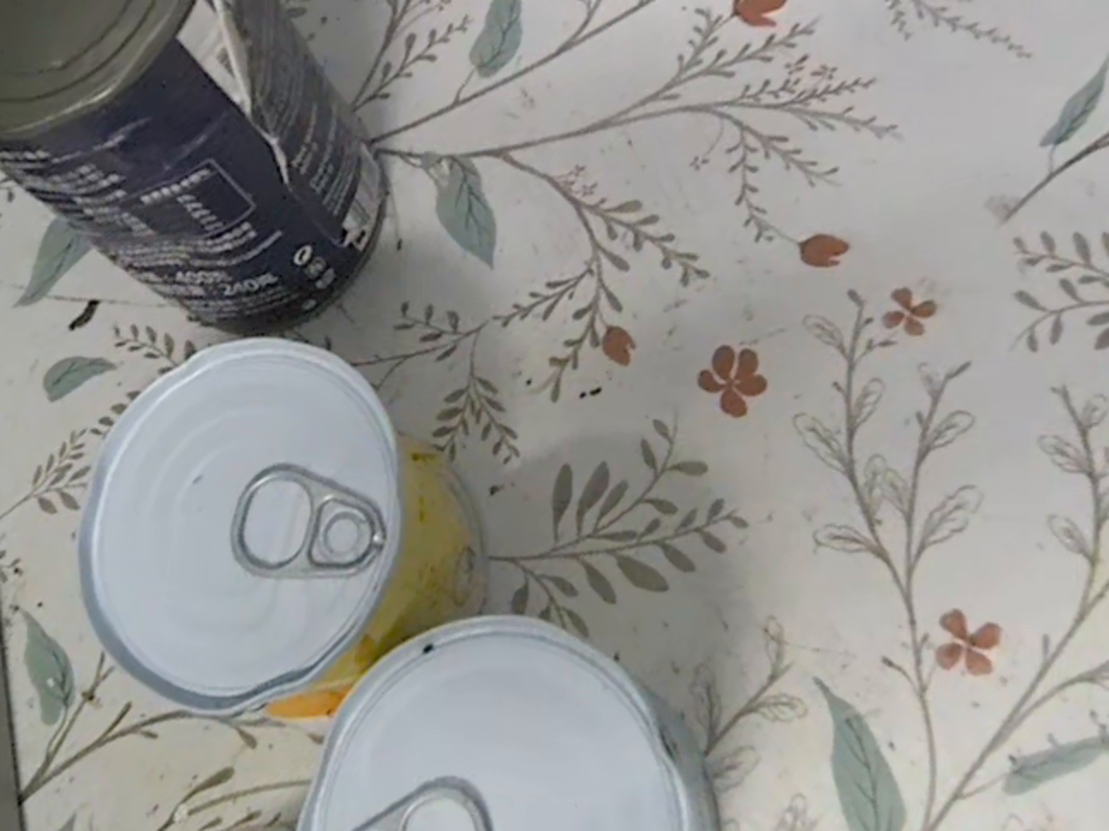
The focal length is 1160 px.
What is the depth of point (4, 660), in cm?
31.3
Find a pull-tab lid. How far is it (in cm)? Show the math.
Location: (244, 486)
Endpoints: (240, 342), (240, 708)
Size in pixels = 708 - 342 = 366 px
Actual size ~ 7.3 cm
Depth = focal length * actual size / size in pixels = 1160 * 7.3 / 366 = 23.1 cm
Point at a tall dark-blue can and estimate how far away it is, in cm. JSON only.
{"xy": [95, 36], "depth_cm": 23.6}
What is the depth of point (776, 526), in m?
0.278
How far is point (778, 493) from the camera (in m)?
0.280
